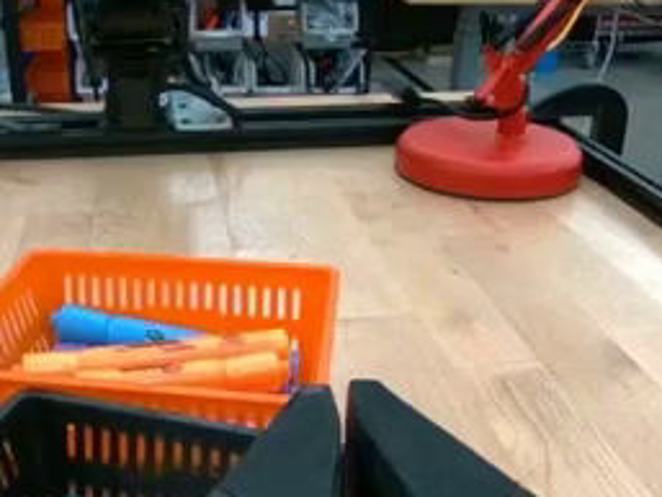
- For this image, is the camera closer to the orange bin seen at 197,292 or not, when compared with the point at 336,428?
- no
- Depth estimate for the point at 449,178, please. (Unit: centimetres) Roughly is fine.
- The point at 449,178 sits about 65 cm away.
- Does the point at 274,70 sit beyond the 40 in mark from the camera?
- yes
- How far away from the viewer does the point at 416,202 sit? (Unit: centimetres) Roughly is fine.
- Depth: 64 cm.
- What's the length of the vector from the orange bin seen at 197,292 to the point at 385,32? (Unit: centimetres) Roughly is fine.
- The distance is about 218 cm.
